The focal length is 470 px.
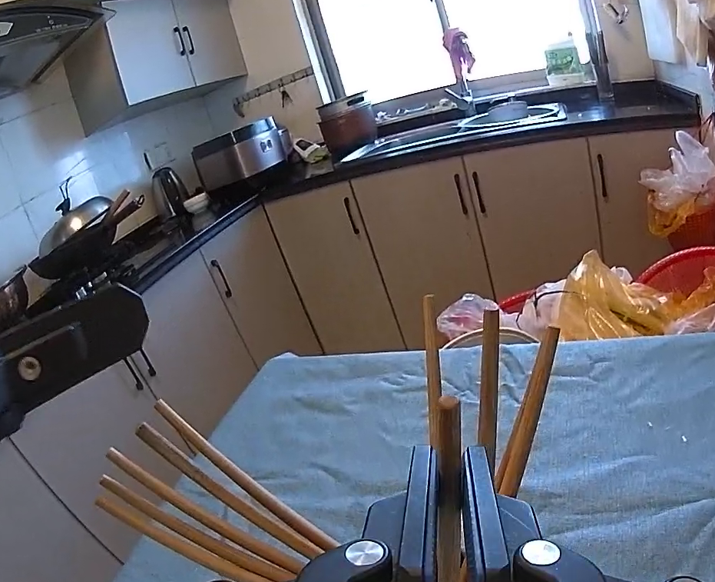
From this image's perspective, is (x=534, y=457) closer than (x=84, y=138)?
Yes

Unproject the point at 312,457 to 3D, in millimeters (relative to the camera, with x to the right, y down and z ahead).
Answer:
(-47, 159, 437)

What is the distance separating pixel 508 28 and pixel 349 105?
0.707 meters

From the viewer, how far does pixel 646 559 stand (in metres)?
0.228

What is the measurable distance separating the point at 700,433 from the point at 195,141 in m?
2.223

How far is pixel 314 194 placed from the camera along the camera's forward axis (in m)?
1.550

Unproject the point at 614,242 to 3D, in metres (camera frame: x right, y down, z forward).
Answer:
(0.754, -0.159, 1.247)

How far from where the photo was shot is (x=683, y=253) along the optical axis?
71.2cm

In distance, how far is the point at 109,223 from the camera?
4.015 feet

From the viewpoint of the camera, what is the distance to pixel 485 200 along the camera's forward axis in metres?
1.346

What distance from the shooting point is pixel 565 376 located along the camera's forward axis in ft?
1.363

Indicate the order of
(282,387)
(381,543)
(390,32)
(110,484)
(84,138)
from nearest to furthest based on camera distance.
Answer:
(381,543), (110,484), (282,387), (84,138), (390,32)

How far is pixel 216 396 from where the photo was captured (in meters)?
1.343

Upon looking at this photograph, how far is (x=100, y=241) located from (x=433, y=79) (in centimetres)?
142.2

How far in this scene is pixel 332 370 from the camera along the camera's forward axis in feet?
1.844

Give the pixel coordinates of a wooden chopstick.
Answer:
[448, 497]

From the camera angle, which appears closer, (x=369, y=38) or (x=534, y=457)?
(x=534, y=457)

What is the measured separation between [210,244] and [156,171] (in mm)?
623
